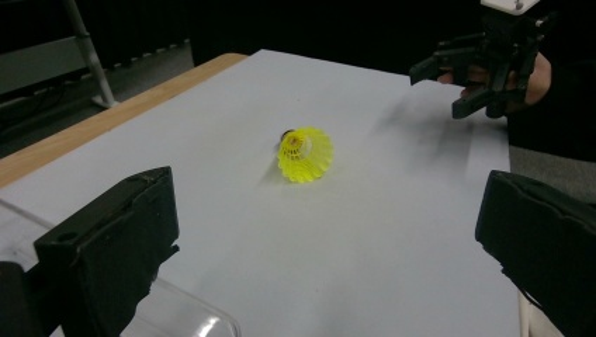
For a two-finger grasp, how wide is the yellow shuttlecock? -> Approximately 2.4 inches
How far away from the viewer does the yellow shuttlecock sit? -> Approximately 13.7 inches
